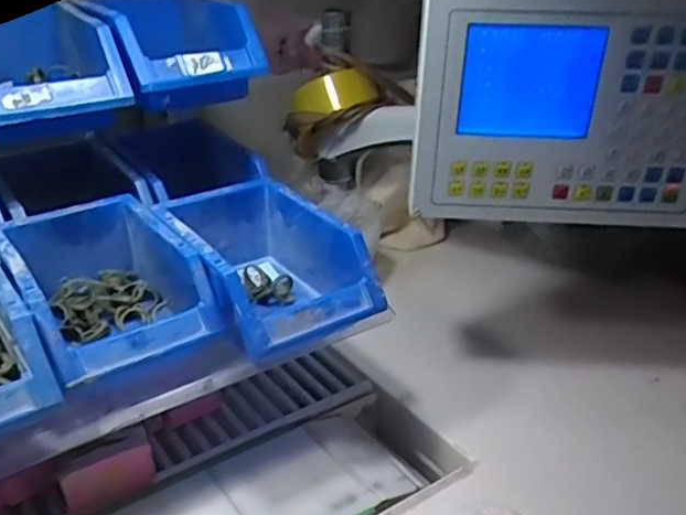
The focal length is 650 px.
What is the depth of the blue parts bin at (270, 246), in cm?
54.7
